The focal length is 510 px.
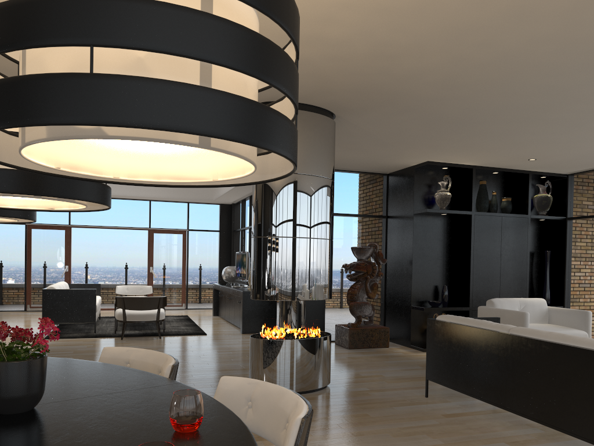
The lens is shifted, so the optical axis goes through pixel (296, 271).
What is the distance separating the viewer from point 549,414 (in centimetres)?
345

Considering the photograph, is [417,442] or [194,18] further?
[417,442]

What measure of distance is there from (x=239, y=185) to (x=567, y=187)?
8.48m

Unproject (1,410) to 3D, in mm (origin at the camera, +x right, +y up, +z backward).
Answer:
(-898, -419, -1555)

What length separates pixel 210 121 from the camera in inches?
26.8

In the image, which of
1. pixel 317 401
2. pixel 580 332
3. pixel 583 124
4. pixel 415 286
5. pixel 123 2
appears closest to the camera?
pixel 123 2

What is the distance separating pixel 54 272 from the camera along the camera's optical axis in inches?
474

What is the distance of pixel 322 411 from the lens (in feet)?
14.2

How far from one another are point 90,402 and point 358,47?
114 inches

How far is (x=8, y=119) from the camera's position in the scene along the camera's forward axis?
2.14 feet

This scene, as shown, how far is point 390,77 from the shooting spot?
407 centimetres

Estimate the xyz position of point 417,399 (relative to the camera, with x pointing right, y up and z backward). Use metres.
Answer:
(1.12, -1.18, -4.75)

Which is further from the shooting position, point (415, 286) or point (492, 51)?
point (415, 286)

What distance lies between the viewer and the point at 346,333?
24.7ft

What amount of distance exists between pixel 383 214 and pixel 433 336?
13.2ft

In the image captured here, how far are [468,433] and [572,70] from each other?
9.30 feet

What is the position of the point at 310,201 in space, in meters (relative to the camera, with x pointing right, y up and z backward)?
(0.12, 0.66, -4.84)

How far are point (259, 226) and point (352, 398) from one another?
182 cm

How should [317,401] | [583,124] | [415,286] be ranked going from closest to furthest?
[317,401]
[583,124]
[415,286]

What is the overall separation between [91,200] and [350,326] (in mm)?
6275

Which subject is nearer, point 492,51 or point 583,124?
point 492,51

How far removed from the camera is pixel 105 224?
1245cm

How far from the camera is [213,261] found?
525 inches
